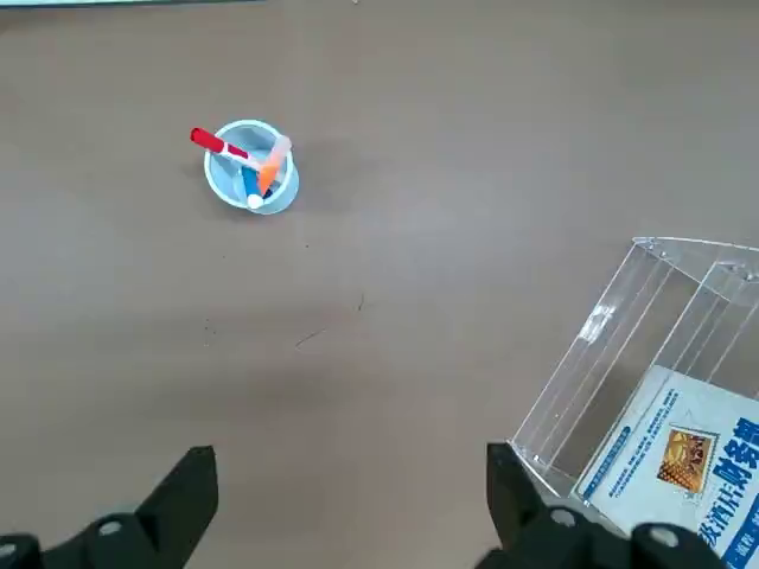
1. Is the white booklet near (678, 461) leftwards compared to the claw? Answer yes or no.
no
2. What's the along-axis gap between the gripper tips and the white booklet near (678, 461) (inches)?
approx. 10.5in
